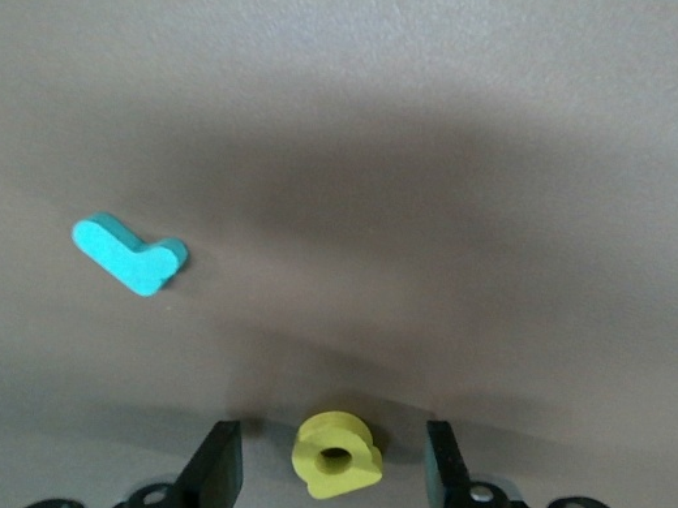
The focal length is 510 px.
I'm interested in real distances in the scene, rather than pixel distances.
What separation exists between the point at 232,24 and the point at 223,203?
4.3cm

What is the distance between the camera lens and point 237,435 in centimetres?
15.5

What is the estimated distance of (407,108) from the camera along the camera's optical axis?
122 millimetres

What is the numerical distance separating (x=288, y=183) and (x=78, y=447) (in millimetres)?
112

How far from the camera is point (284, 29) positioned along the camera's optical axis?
0.385 feet

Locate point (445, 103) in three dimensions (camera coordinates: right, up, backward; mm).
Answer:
(26, 36, -121)

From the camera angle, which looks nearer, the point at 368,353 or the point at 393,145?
the point at 393,145

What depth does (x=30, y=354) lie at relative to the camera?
0.502 feet

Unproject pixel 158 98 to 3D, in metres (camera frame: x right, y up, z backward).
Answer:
(-0.044, 0.038, -0.125)

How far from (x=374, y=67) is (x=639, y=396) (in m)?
0.12

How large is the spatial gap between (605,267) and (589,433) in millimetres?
55

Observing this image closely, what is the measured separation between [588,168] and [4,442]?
19.3 centimetres

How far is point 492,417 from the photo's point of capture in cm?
15.1

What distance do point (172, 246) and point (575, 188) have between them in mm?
105

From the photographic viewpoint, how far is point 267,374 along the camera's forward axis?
0.494ft

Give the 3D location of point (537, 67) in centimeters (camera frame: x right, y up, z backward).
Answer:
(4.7, 4.4, -11.6)

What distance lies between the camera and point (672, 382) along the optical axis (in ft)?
0.47

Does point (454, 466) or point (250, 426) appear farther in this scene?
point (250, 426)

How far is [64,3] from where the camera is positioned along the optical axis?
119 millimetres

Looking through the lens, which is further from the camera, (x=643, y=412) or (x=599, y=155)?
(x=643, y=412)

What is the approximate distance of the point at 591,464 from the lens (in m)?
0.15
